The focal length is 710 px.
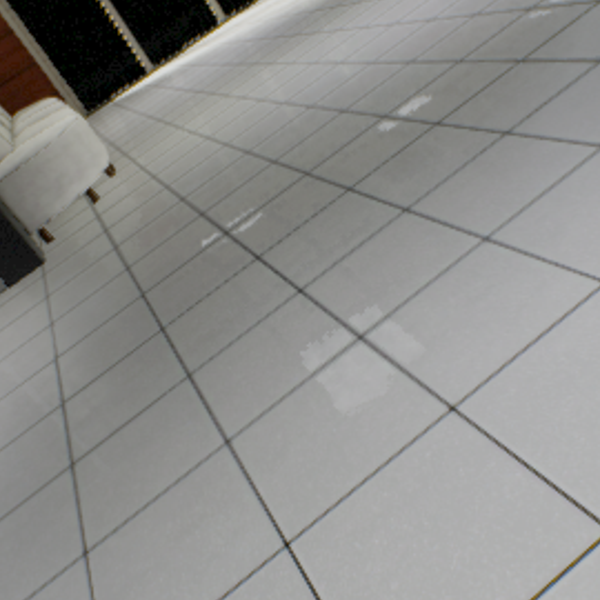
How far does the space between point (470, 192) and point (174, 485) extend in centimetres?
140

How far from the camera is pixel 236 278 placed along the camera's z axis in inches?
117

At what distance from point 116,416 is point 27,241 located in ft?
8.84

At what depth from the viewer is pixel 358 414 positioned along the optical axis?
1.87 metres

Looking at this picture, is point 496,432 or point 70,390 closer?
point 496,432

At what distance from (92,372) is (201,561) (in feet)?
4.75

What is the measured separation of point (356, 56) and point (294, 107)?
63 cm

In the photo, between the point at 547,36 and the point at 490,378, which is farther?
the point at 547,36

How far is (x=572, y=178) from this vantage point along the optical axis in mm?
2218

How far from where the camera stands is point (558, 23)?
3.34m

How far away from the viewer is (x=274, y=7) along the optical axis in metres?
9.25

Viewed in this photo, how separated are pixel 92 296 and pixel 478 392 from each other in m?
2.61

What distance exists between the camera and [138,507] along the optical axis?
2066 mm

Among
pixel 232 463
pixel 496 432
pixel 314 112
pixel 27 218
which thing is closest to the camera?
pixel 496 432

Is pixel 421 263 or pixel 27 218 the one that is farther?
pixel 27 218

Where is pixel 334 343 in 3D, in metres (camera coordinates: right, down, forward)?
(0.10, 0.13, 2.20)

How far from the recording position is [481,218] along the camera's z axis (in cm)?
232

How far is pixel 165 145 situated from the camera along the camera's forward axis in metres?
5.93

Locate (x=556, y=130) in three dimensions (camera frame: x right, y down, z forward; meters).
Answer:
(0.91, -0.61, 2.52)

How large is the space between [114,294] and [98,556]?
1856 mm

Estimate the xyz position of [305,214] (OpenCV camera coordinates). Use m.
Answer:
(0.02, -0.38, 3.13)

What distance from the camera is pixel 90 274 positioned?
4145mm

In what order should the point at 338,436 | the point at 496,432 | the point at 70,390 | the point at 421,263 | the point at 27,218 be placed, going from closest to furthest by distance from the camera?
the point at 496,432 → the point at 338,436 → the point at 421,263 → the point at 70,390 → the point at 27,218
